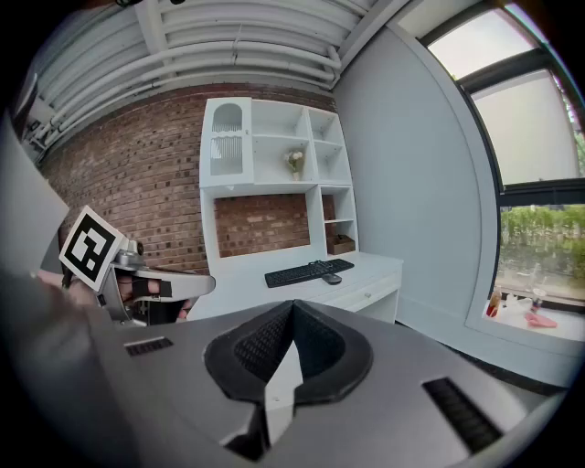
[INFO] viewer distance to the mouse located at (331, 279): 20.6in
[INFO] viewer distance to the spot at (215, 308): 16.0in
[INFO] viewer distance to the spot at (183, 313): 6.0in
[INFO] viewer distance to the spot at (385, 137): 32.7in
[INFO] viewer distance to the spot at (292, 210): 45.1in
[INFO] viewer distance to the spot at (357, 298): 21.2in
